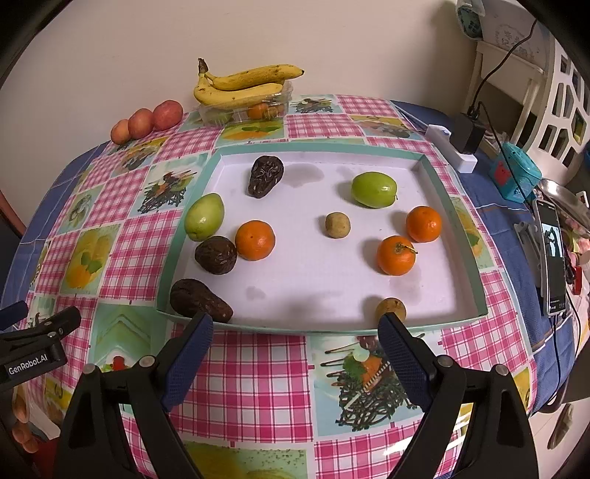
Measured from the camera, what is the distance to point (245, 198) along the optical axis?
0.256m

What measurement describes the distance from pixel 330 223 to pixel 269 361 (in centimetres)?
13.3

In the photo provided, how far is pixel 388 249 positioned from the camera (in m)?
0.180

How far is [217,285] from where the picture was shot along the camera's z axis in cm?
19.9

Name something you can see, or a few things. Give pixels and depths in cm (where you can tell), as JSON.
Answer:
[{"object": "teal box", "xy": [514, 177]}, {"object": "white power strip", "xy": [450, 150], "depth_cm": 28.8}, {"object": "phone", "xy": [551, 254]}]

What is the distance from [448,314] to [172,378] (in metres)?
0.218

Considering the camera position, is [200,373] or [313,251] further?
[313,251]

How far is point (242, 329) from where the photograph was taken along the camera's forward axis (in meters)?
0.159

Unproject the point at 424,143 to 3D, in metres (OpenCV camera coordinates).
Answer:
(0.225, -0.188, 0.309)

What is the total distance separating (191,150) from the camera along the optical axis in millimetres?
325

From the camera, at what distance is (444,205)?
221 mm

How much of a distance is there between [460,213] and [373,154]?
0.144 metres

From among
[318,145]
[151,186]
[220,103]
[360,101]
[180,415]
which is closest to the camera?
[180,415]

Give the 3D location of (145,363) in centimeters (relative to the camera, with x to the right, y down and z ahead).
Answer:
(-5.5, 4.1, 6.3)

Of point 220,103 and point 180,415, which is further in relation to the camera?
point 220,103

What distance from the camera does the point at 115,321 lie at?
179 millimetres

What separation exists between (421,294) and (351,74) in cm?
51.7

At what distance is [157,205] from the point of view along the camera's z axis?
26.9cm
